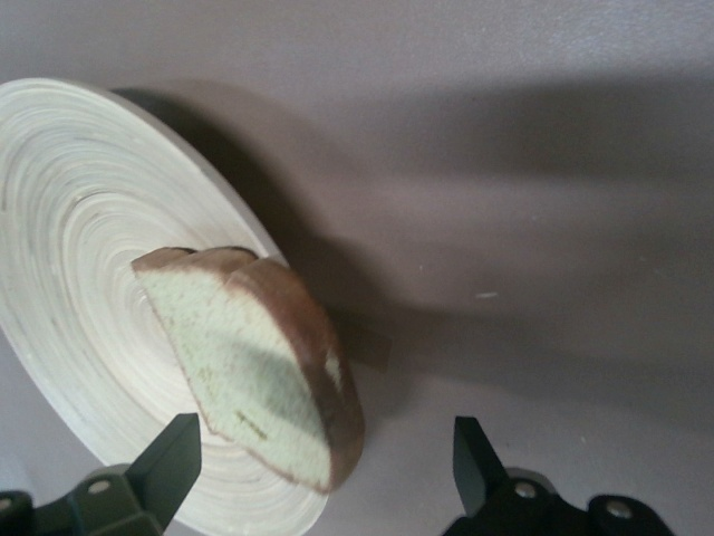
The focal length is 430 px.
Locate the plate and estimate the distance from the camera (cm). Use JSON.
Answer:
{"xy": [78, 213], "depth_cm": 26.0}

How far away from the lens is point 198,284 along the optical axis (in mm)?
182

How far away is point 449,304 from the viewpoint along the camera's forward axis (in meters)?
0.19

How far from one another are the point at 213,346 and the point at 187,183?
7.5cm

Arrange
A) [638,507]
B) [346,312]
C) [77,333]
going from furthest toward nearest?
[77,333]
[346,312]
[638,507]

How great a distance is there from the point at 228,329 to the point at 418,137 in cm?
11.0

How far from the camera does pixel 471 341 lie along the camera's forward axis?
19.4 centimetres

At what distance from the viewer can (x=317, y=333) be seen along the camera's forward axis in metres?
0.15

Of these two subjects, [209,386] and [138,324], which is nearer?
[209,386]

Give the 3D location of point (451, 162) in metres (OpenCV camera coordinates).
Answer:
(0.036, -0.042, 0.168)

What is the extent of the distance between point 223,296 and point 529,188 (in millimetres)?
123

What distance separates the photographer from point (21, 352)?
33.2cm

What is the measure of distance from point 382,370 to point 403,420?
0.104 ft

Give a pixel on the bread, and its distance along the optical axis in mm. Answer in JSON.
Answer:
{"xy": [240, 357], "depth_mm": 184}

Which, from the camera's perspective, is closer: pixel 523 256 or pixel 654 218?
pixel 654 218

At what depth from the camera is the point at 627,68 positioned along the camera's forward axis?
13.2 centimetres

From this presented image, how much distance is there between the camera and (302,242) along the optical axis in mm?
217

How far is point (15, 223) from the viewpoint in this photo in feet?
0.92

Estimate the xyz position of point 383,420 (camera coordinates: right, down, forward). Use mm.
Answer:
(13, 83, 238)
